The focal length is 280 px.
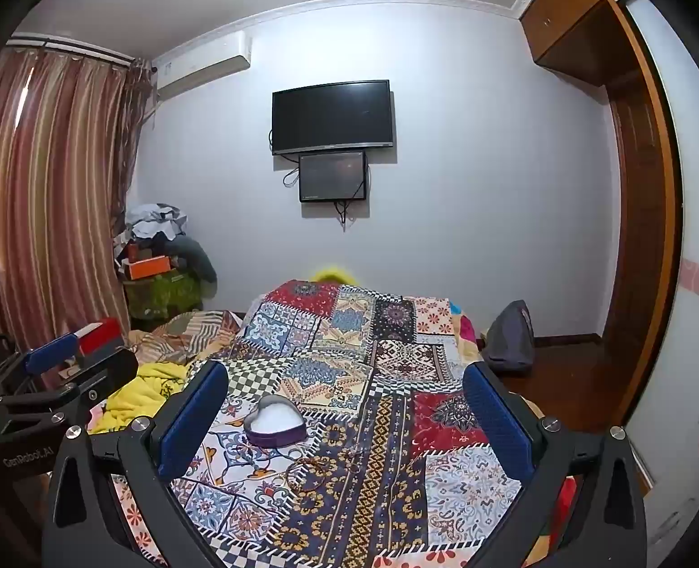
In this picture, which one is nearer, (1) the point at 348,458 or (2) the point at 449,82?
(1) the point at 348,458

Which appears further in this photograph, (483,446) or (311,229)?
(311,229)

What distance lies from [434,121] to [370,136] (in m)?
0.410

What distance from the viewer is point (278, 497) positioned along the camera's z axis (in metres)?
0.282

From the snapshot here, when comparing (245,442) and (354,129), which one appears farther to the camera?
(354,129)

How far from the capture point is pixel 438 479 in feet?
0.881

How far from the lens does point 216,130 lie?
1.578 m

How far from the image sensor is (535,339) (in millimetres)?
1655

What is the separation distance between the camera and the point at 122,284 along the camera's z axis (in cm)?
146.8

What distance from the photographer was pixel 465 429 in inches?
14.34

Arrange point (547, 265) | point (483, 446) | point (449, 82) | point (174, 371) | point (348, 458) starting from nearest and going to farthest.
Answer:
point (483, 446) < point (348, 458) < point (174, 371) < point (449, 82) < point (547, 265)

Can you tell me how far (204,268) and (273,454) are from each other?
1.690m

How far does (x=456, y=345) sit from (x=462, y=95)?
1474mm

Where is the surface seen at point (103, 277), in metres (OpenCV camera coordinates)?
(-1.686, -0.049, 1.360)

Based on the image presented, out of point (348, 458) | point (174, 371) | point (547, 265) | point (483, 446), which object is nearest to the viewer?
point (483, 446)

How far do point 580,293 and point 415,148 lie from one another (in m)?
1.553

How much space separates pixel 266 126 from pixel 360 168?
696mm

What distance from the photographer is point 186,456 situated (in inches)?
2.60

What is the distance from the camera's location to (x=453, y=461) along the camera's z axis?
0.952ft

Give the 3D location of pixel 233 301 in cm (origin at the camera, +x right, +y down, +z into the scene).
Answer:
(-84.6, 12.4, 190.9)

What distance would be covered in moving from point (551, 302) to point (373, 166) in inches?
59.20

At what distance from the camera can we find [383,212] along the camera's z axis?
1.598 metres

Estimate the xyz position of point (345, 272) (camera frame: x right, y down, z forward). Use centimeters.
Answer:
(-2.4, -7.3, 173.6)
